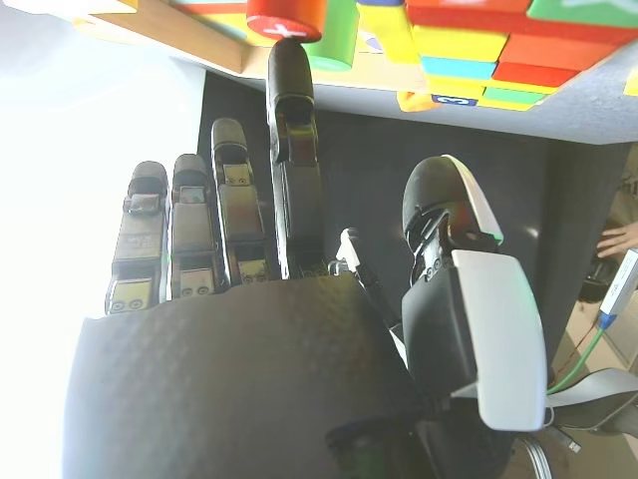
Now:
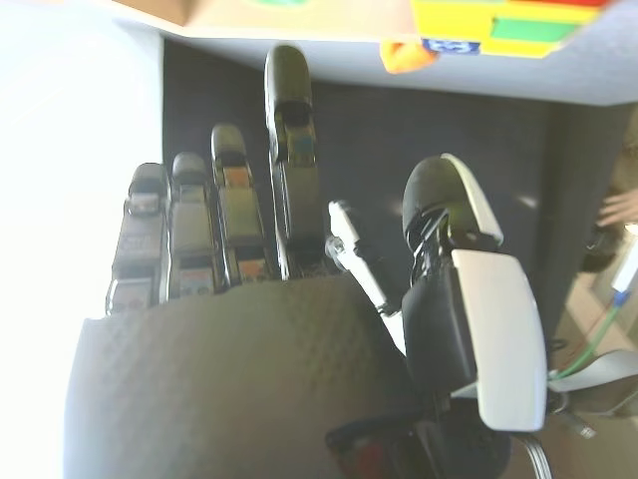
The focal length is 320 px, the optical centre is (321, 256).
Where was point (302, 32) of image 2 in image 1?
[338, 83]
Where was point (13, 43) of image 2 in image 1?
[88, 73]
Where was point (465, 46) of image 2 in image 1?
[464, 100]
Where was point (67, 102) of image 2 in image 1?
[124, 123]
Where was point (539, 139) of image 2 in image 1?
[541, 172]
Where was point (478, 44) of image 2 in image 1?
[476, 100]
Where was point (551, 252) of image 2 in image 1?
[552, 281]
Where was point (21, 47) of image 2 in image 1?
[93, 76]
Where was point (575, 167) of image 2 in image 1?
[575, 199]
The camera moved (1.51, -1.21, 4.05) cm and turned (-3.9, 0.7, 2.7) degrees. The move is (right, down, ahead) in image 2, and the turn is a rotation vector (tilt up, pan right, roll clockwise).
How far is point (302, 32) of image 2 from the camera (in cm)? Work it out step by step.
Same point in image 1: (338, 83)
Lens distortion: too large to triangulate
Depth by eye ≈ 18.5 cm
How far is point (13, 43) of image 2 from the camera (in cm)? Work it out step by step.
Same point in image 1: (88, 73)
Lens distortion: too large to triangulate
Depth by eye ≈ 24.7 cm
